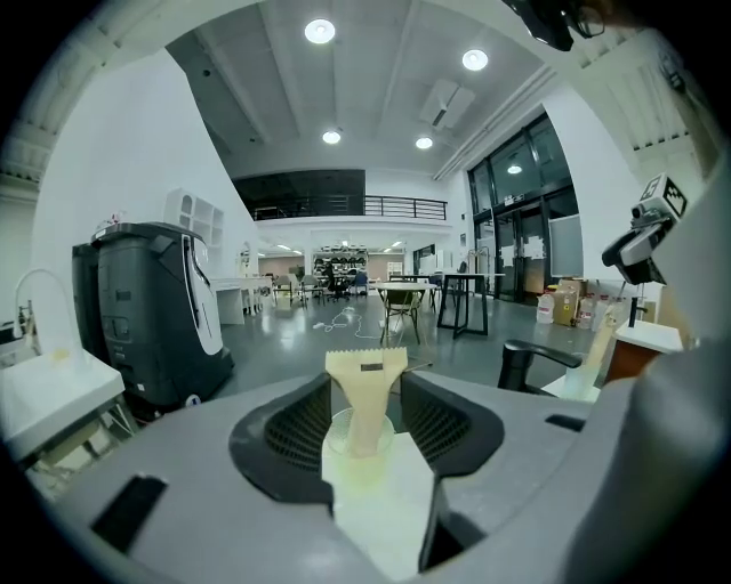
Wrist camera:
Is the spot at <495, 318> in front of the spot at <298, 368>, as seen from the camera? No.
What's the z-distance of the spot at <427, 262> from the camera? I'd say 731 cm.
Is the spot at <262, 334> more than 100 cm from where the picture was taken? Yes.
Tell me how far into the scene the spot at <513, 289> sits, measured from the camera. About 381 cm.
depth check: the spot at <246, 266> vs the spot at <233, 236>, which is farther The spot at <246, 266> is more distant.
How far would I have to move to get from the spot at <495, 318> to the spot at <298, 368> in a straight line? They're about 305 cm apart.
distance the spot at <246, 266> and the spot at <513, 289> Estimated: 663 cm.
